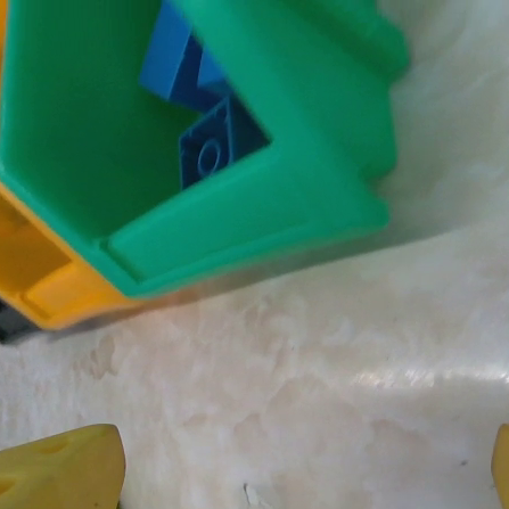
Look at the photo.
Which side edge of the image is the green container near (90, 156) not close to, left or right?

right

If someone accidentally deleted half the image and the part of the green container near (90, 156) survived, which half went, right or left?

right

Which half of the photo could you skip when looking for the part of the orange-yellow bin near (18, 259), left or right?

right

